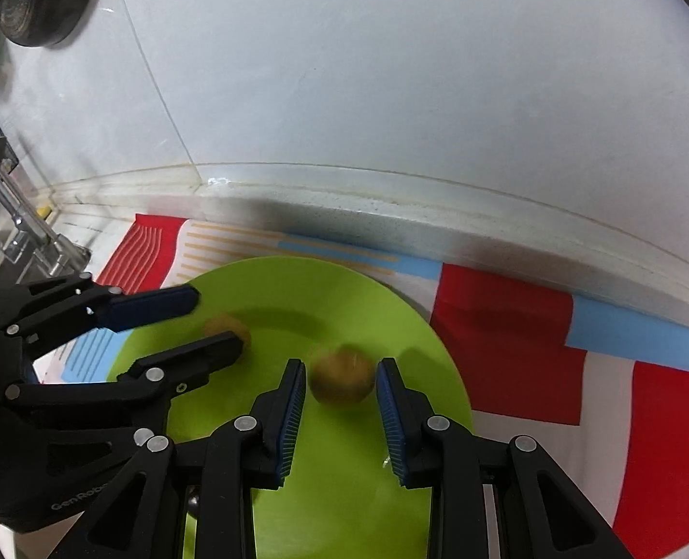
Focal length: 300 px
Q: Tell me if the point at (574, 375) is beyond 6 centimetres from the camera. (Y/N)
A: Y
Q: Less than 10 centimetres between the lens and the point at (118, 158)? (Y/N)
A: N
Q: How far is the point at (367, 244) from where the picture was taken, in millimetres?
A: The point at (367, 244) sits about 179 millimetres away.
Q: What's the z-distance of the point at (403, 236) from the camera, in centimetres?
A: Around 17 centimetres.
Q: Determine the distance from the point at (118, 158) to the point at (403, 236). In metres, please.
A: I get 0.28 metres.
